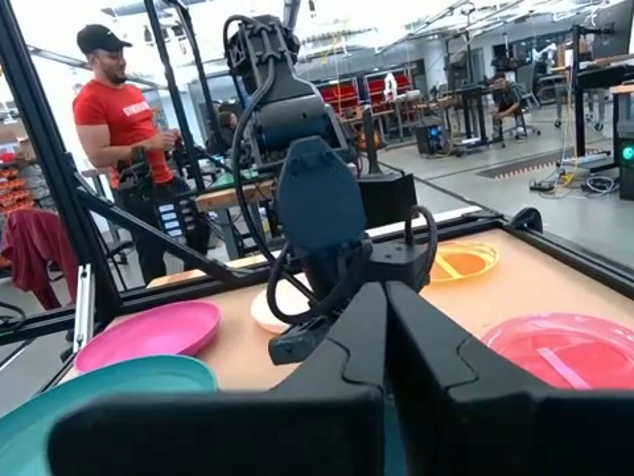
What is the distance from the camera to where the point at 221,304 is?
2.414 ft

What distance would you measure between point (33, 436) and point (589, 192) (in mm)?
3930

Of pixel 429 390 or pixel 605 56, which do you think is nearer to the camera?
pixel 429 390

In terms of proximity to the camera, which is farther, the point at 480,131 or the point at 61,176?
the point at 480,131

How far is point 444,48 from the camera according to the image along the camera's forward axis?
487.7 cm

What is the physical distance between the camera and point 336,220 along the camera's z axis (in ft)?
0.958

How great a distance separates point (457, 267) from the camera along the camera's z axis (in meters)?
0.644

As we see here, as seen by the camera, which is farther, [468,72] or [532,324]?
[468,72]

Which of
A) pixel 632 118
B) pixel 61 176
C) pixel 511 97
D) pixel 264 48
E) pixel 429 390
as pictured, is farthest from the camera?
pixel 511 97

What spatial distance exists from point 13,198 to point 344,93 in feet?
11.944

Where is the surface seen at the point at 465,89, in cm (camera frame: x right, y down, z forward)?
(170.7, -170.5, 479.8)

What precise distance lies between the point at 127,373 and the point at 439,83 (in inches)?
202.76

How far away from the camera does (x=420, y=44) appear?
15.958ft

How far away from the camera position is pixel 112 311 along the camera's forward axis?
808mm

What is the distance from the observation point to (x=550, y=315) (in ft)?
1.491

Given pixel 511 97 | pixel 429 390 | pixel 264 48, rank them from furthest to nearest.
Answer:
pixel 511 97
pixel 264 48
pixel 429 390

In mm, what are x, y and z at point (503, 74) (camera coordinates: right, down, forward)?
(2120, -1849, 4706)

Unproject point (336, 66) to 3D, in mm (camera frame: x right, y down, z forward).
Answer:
(222, -1929, 4806)

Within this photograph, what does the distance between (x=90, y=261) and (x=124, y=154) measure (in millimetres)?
1659

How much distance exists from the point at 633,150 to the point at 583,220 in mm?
667

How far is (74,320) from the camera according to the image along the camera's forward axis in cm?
79.1

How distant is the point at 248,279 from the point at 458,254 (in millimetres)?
374

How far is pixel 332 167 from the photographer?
0.287m
